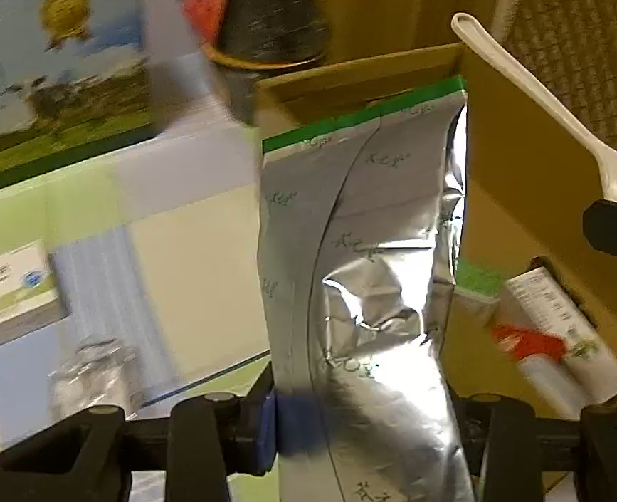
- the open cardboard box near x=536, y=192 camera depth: 443 millimetres
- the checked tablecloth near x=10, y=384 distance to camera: 338 millimetres
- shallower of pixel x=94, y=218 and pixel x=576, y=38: pixel x=94, y=218
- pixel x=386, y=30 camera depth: 815 millimetres
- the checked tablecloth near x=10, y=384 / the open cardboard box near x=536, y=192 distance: 461 millimetres
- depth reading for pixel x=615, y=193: 169 millimetres
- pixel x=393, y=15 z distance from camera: 796 millimetres
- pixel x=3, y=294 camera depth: 362 millimetres
